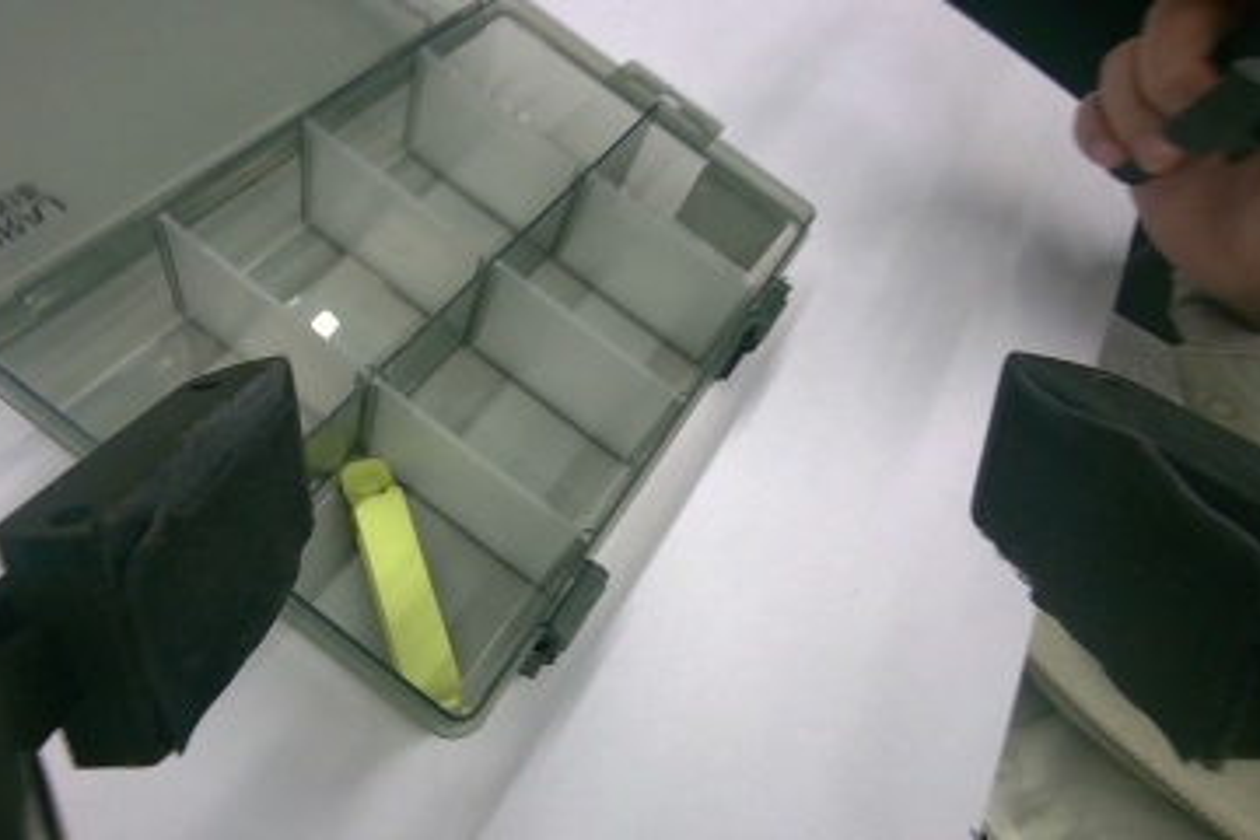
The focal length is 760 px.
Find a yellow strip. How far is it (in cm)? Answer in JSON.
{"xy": [404, 586], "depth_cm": 18.5}
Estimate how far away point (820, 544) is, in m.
0.24
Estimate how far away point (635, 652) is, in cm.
20.9
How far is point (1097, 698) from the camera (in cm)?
27.9
